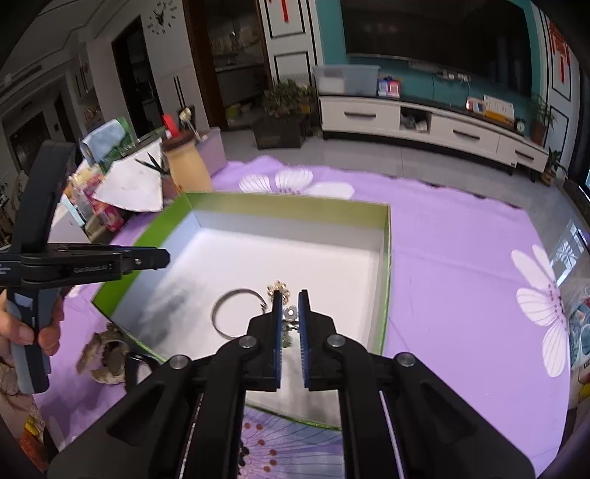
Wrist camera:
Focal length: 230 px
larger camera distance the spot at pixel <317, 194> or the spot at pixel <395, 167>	spot at pixel <395, 167>
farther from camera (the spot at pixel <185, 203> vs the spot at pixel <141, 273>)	spot at pixel <185, 203>
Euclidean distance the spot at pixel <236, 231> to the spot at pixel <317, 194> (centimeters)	15.0
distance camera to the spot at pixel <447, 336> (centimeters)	17.4
